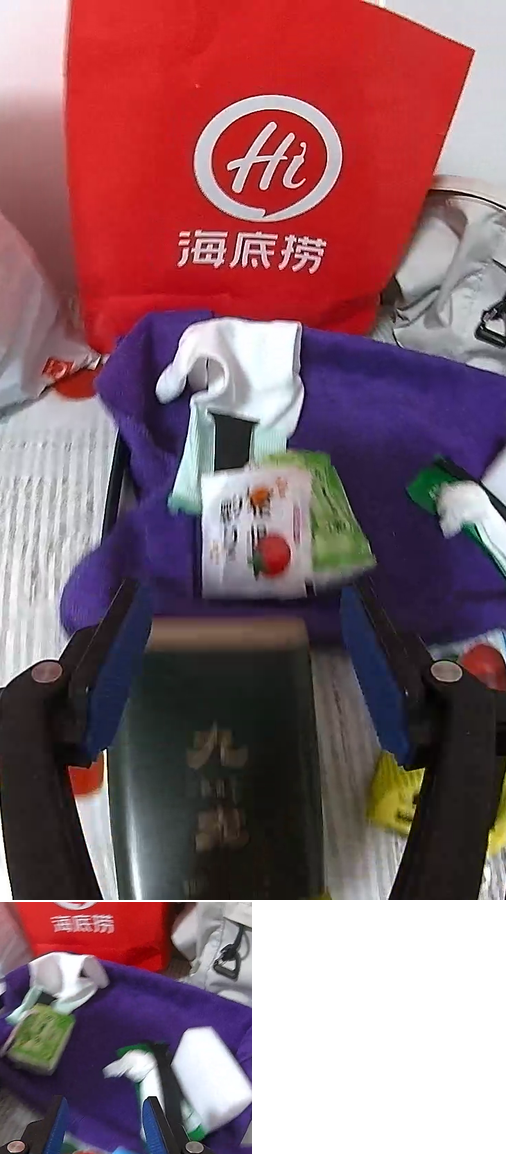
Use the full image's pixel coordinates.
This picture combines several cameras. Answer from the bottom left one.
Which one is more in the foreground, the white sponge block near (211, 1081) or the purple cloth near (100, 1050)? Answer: white sponge block
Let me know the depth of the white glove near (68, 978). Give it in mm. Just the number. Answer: 304
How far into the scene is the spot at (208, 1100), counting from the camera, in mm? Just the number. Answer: 180
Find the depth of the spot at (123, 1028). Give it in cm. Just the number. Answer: 28.8
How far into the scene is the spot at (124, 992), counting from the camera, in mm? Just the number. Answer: 331
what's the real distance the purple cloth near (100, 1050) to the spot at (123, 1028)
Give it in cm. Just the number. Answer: 4.2
